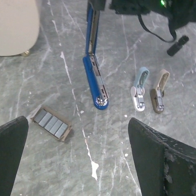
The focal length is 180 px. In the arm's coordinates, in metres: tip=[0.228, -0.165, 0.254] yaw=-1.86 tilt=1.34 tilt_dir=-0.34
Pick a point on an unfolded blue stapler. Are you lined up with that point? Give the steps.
Unfolded blue stapler: pixel (93, 83)
Spot straight below the gripper: (52, 156)
Offset right in the picture: about 0.085 m
Offset up in the picture: about 0.179 m
Picture right, in the arm's axes = (cos(yaw), sin(yaw)) = (cos(-1.86), sin(-1.86)) = (-0.285, -0.958)
Picture up, in the arm's axes = (-sin(yaw), cos(yaw)) = (0.958, -0.285)
Move = offset right * picture right + offset up * picture up = 0.085 * (-0.285, -0.958) + 0.179 * (0.958, -0.285) = (0.147, -0.132) m
Goal = tip + move = (0.228, -0.165) + (0.147, -0.132) = (0.375, -0.297) m
Distance to move = sqrt(0.147^2 + (-0.132)^2) = 0.198 m
Lined up (within 0.02 m)? 0.198 >= 0.02, so no
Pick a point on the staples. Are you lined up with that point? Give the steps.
Staples: pixel (52, 123)
Spot straight below the gripper: (52, 156)
Offset right in the picture: about -0.008 m
Offset up in the picture: about 0.068 m
Picture right, in the arm's axes = (cos(yaw), sin(yaw)) = (cos(-1.86), sin(-1.86)) = (-0.285, -0.958)
Picture up, in the arm's axes = (-sin(yaw), cos(yaw)) = (0.958, -0.285)
Move = offset right * picture right + offset up * picture up = -0.008 * (-0.285, -0.958) + 0.068 * (0.958, -0.285) = (0.067, -0.012) m
Goal = tip + move = (0.228, -0.165) + (0.067, -0.012) = (0.295, -0.177) m
Distance to move = sqrt(0.067^2 + (-0.012)^2) = 0.068 m
Lined up (within 0.02 m)? 0.068 >= 0.02, so no
